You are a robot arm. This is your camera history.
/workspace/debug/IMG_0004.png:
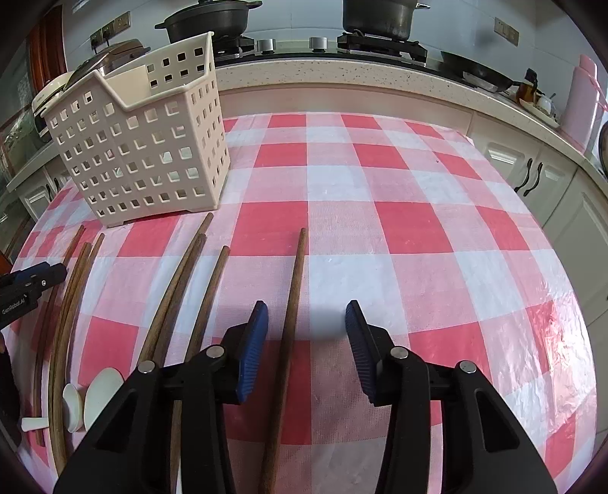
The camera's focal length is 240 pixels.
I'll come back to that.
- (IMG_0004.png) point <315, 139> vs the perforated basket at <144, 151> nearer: perforated basket at <144, 151>
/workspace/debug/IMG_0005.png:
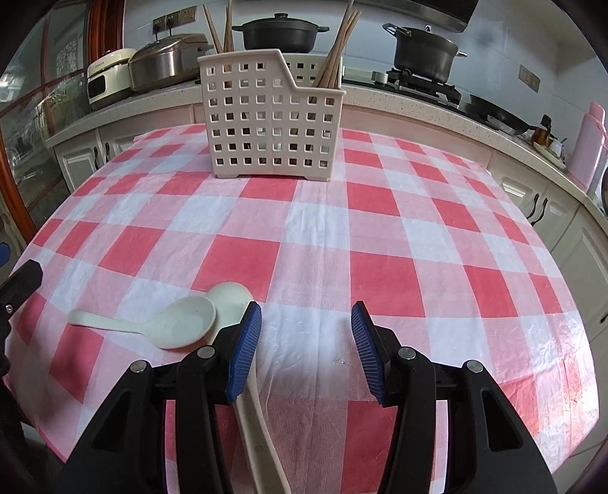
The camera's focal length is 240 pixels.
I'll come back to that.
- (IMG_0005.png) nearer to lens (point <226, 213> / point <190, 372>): point <190, 372>
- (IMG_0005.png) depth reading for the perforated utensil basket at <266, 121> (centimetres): 21.6
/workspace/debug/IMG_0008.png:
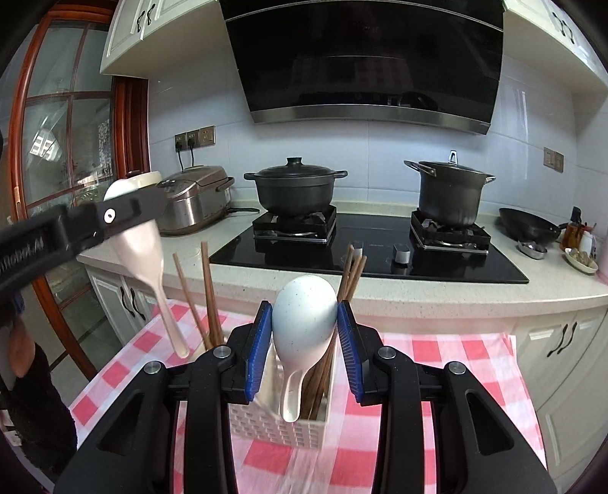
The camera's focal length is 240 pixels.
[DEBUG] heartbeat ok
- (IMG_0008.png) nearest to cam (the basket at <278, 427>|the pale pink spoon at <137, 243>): pale pink spoon
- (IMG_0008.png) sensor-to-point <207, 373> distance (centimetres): 6.5
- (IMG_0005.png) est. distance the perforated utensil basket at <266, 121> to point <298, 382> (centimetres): 23.1
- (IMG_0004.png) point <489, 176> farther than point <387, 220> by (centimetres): 5.8
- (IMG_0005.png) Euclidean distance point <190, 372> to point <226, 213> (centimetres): 17.3
